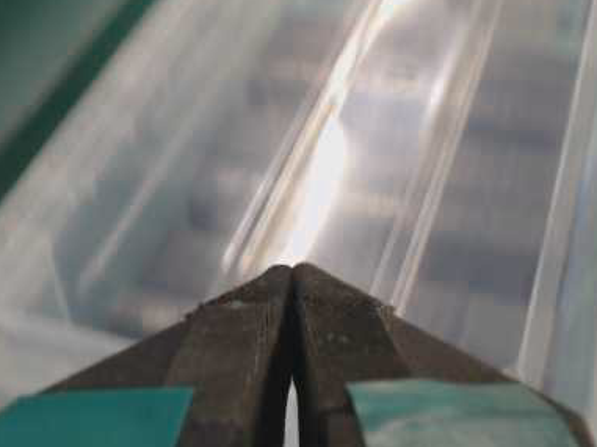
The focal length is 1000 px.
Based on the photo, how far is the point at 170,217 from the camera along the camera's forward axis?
1.276 feet

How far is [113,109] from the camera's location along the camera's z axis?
1.076 ft

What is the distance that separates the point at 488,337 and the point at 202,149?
14.8 centimetres

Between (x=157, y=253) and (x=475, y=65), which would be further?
(x=475, y=65)

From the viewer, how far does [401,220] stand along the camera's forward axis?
474 millimetres

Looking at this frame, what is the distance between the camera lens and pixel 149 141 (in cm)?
35.2

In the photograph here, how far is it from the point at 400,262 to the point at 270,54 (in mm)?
114

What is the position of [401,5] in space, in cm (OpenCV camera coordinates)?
(4.9, -10.3, 47.4)

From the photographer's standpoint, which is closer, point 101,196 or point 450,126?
point 101,196

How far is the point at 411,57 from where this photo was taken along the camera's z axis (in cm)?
48.7

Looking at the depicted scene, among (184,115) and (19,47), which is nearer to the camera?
(184,115)

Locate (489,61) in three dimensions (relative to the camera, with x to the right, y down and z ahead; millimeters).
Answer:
(91, -77, 482)

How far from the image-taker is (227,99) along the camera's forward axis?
16.71 inches

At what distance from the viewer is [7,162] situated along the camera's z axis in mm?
546

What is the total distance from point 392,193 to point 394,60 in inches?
2.54

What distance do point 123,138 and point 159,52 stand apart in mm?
39

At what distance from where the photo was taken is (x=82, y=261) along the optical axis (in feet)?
1.05

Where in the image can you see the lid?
[448, 115]
